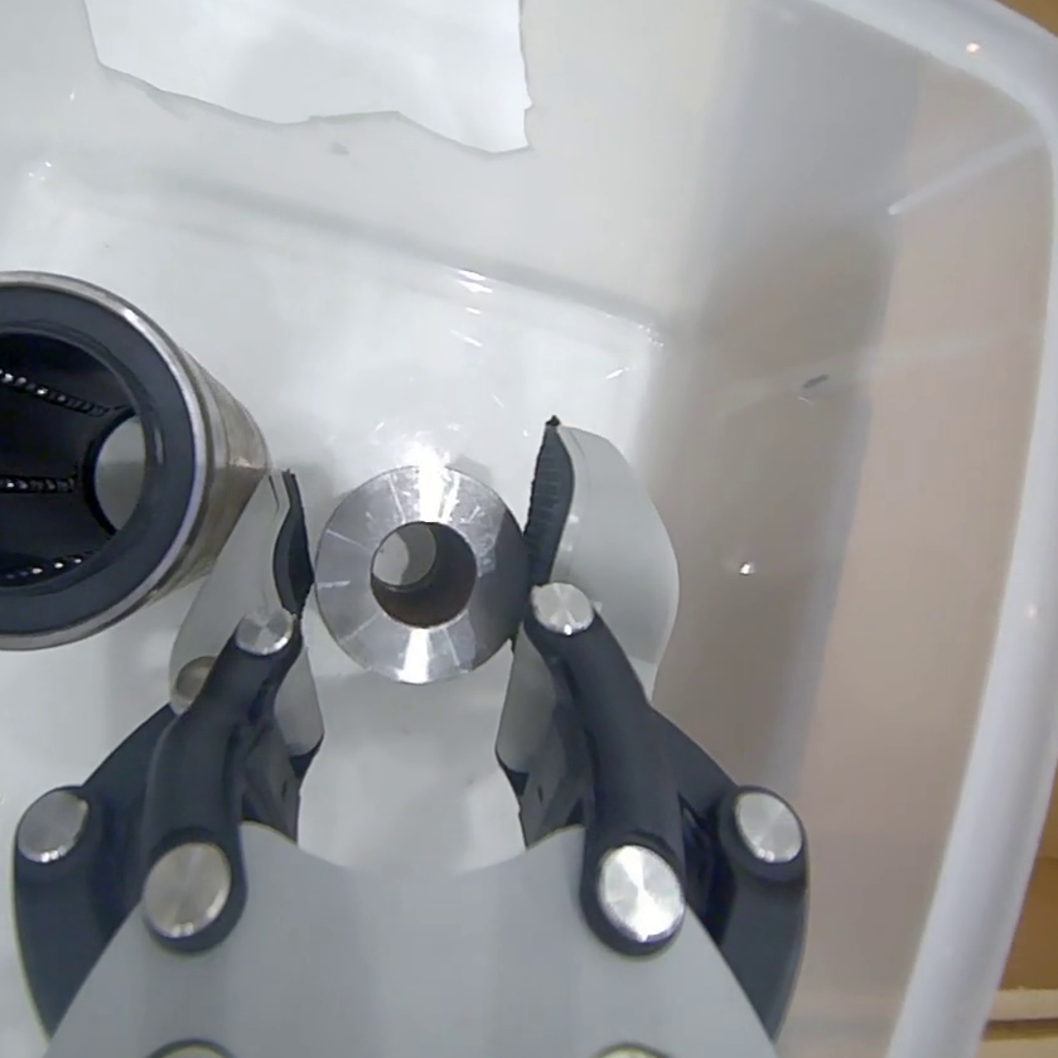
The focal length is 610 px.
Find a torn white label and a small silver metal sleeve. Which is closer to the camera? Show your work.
Torn white label: pixel (310, 0), depth ≈ 8.9 cm
Small silver metal sleeve: pixel (420, 593), depth ≈ 10.9 cm
Depths: 8.9 < 10.9
Answer: torn white label
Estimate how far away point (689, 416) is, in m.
0.16
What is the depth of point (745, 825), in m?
0.07
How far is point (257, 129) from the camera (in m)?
0.12
